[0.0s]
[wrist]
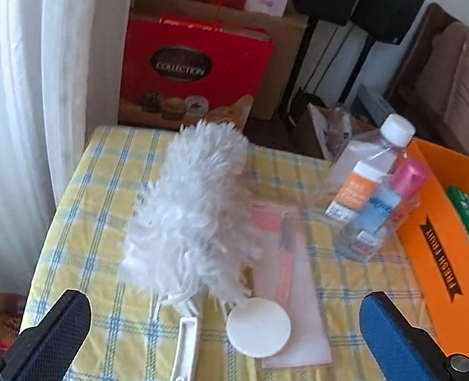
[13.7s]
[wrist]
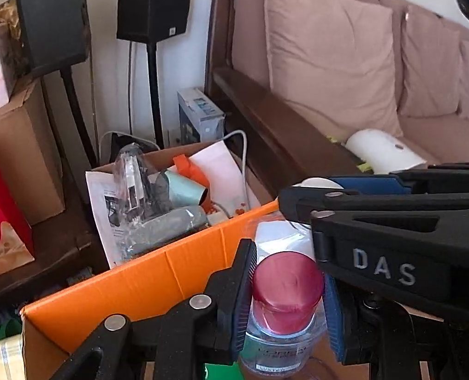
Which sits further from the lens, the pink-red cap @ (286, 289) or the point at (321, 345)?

The point at (321, 345) lies farther out.

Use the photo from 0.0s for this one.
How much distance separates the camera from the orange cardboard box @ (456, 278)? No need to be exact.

26 cm from the camera.

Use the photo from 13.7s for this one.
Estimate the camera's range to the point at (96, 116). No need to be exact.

81 cm from the camera.

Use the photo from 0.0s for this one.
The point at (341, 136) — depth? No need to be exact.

Somewhere near 76 cm.

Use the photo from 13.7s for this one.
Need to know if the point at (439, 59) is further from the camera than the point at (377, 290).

yes

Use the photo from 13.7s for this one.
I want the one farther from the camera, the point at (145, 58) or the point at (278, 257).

I think the point at (145, 58).

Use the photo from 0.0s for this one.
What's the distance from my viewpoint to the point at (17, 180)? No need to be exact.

Around 34 cm.

